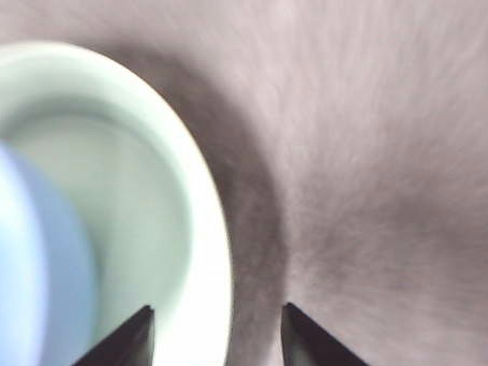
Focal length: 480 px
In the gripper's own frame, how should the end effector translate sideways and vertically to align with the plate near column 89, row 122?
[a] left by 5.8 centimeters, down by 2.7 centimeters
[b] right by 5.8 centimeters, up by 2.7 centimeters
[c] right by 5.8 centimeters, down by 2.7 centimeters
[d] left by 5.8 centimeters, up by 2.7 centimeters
d
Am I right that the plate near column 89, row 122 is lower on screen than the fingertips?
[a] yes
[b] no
b
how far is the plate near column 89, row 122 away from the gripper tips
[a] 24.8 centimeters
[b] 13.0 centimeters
b
